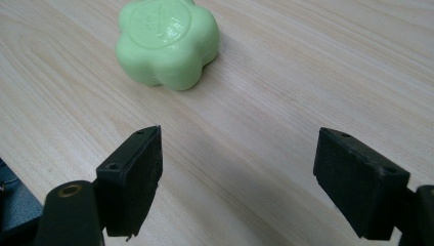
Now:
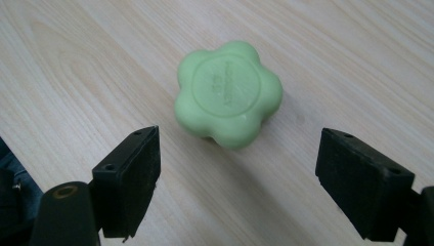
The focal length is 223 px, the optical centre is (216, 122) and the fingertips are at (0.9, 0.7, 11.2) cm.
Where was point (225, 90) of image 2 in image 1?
[158, 26]
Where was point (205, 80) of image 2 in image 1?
[140, 21]
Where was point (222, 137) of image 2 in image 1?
[160, 69]
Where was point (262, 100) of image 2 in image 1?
[193, 30]
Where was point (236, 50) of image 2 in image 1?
out of view
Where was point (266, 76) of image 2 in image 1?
[197, 11]
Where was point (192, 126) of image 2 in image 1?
[131, 64]
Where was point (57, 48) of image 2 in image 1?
[18, 33]
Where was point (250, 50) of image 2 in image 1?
out of view
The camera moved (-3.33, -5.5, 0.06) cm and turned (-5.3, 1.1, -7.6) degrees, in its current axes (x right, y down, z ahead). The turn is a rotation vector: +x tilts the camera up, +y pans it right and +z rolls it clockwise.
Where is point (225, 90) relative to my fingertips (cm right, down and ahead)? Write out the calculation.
In image 1: (158, 26)
Lens distortion: small
With the camera's turn undone = (158, 26) rotated by (5.3, -1.1, 7.6) degrees = (166, -8)
Parallax in y = -8 − 90 = -98 px
Pixels from centre = -8 − 122 = -130 px
Depth = (focal length × move down − pixels from centre × move ahead) ÷ parallax = (223 × (-5.5) − (-130) × 0.06) ÷ (-98) = (-1226.5 − (-7.8)) ÷ (-98) = -1218.7 ÷ (-98) = 12.4 cm
Right of the camera = (x − centre x) × depth ÷ focal length = (225 − 216) × 12.4 ÷ 223 = 0.5 cm
Down from the camera = (y − centre y) × depth ÷ focal length = (90 − 122) × 12.4 ÷ 223 = -1.8 cm
Offset = (right, down, depth) − fingertips = (0.5, -1.8, 12.4) − (0.9, 0.7, 11.2) = (-0.4, -2.5, 1.2) cm
Would closing now pinch that exact spot? no
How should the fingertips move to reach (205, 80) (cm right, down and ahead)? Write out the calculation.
In image 1: (140, 21)
Lens distortion: small
With the camera's turn undone = (140, 21) rotated by (5.3, -1.1, 7.6) degrees = (147, -16)
Parallax in y = -16 − 80 = -96 px
Pixels from centre = -16 − 122 = -138 px
Depth = (focal length × move down − pixels from centre × move ahead) ÷ parallax = (223 × (-5.5) − (-138) × 0.06) ÷ (-96) = (-1226.5 − (-8.28)) ÷ (-96) = -1218.22 ÷ (-96) = 12.7 cm
Right of the camera = (x − centre x) × depth ÷ focal length = (205 − 216) × 12.7 ÷ 223 = -0.6 cm
Down from the camera = (y − centre y) × depth ÷ focal length = (80 − 122) × 12.7 ÷ 223 = -2.4 cm
Offset = (right, down, depth) − fingertips = (-0.6, -2.4, 12.7) − (0.9, 0.7, 11.2) = (-1.5, -3.1, 1.5) cm
Would closing now pinch that exact spot? no
